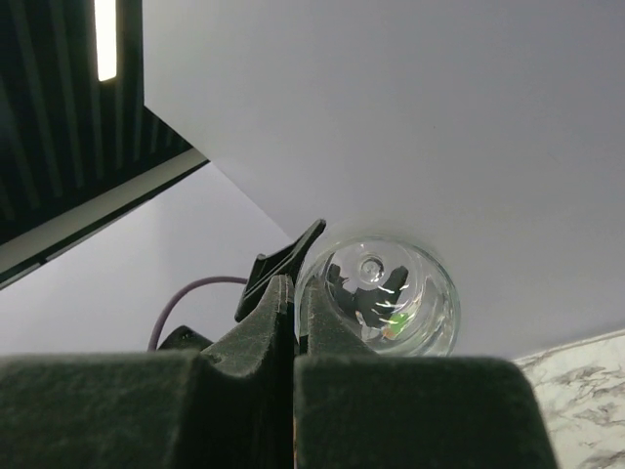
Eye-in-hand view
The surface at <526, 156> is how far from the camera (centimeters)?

60.9 centimeters

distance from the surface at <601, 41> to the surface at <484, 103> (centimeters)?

15.7 centimeters

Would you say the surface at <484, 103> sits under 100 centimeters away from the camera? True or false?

true

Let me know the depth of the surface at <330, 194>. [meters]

0.934 meters

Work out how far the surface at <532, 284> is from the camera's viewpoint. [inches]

29.1 inches

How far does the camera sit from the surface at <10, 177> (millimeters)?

2799 millimeters

